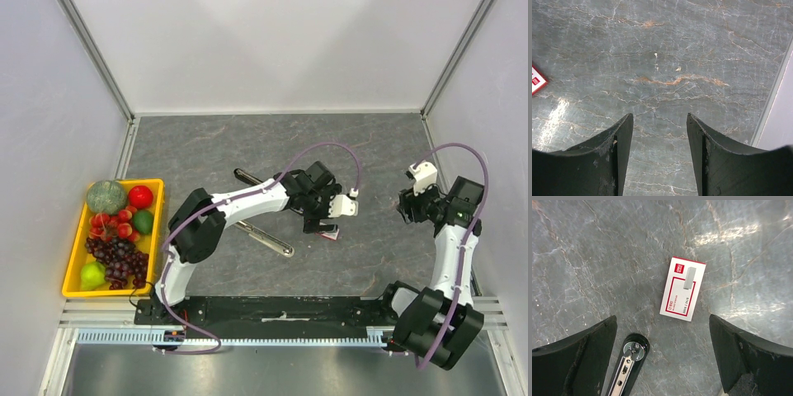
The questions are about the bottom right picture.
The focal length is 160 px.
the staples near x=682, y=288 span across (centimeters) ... 3.9
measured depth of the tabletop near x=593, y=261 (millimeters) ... 206
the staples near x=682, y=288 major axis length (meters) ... 0.069
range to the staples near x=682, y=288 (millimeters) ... 186
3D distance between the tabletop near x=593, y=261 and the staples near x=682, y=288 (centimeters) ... 12.1
